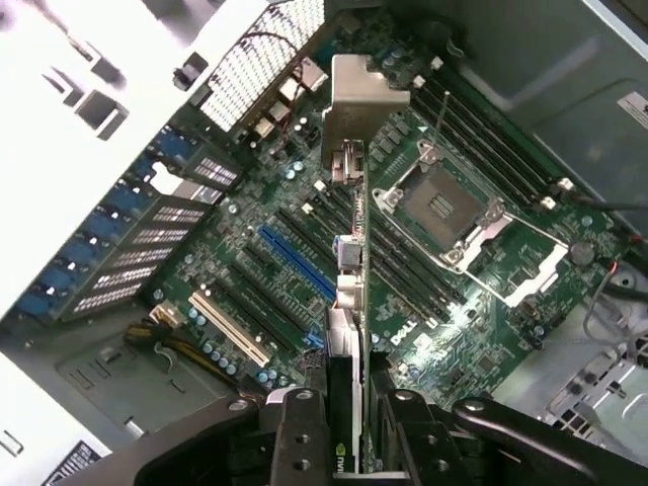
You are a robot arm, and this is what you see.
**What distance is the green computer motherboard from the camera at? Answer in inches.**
From the viewpoint of this photo, the green computer motherboard is 13.5 inches away.

